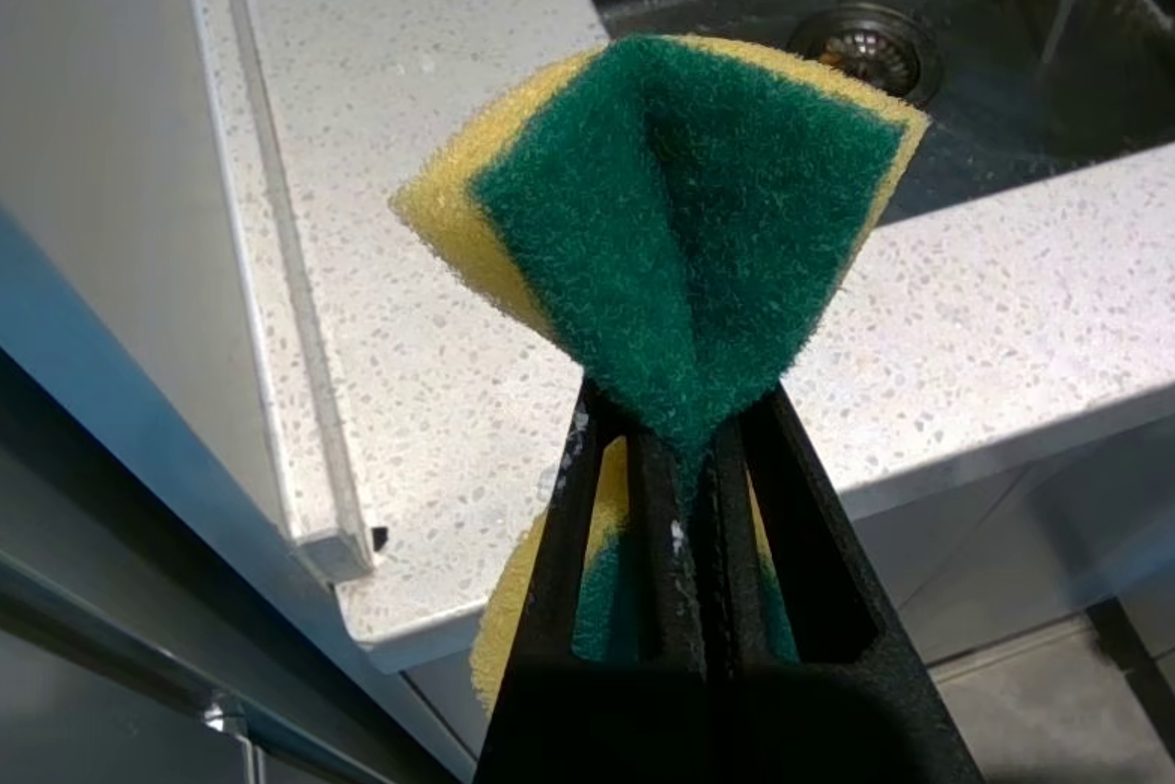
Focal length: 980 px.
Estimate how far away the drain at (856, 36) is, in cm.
76.3
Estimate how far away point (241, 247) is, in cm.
33.6
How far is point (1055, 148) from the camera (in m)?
0.703
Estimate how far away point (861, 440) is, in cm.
34.6
